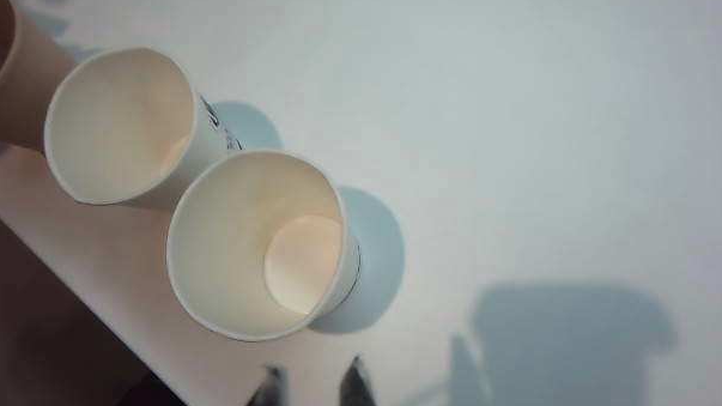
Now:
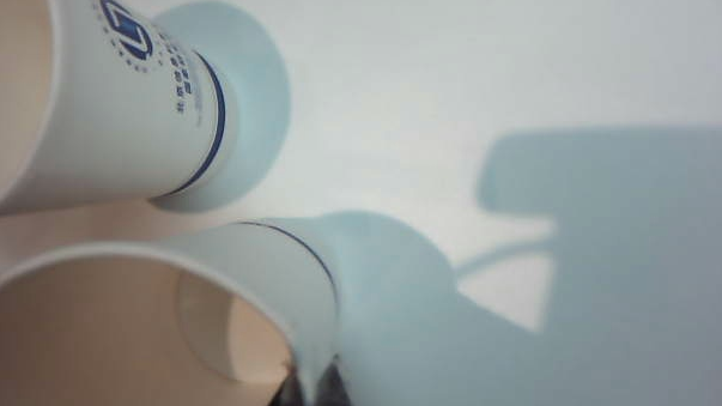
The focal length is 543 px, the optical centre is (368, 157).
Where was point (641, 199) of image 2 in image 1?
[476, 212]
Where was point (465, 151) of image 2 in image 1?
[384, 188]
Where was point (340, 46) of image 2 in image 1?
[313, 129]
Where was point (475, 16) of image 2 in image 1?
[390, 115]
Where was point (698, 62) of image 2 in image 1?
[502, 143]
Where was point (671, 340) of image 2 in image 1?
[493, 287]
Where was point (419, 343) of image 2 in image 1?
[356, 300]
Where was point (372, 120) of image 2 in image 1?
[331, 171]
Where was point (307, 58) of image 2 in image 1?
[292, 135]
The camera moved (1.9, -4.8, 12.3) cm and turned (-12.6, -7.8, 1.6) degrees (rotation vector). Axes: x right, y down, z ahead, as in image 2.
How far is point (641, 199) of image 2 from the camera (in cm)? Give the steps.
In image 1: (476, 212)
Lens distortion: small
Without the rotation = (476, 212) rotated by (12.6, 7.8, -1.6) degrees = (556, 87)
Shift in y = 87 - 199 = -112 px
Pixels from centre = 87 - 157 = -70 px
Depth = (focal length × move down - pixels from centre × move ahead) / shift = (543 × (-4.8) - (-70) × 12.3) / (-112) = (-2606.4 - (-861)) / (-112) = -1745.4 / (-112) = 15.6 cm
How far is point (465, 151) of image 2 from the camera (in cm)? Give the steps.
In image 1: (384, 188)
Lens distortion: small
Without the rotation = (384, 188) rotated by (12.6, 7.8, -1.6) degrees = (459, 66)
Shift in y = 66 - 151 = -85 px
Pixels from centre = 66 - 157 = -91 px
Depth = (focal length × move down - pixels from centre × move ahead) / shift = (543 × (-4.8) - (-91) × 12.3) / (-85) = (-2606.4 - (-1119.3)) / (-85) = -1487.1 / (-85) = 17.5 cm
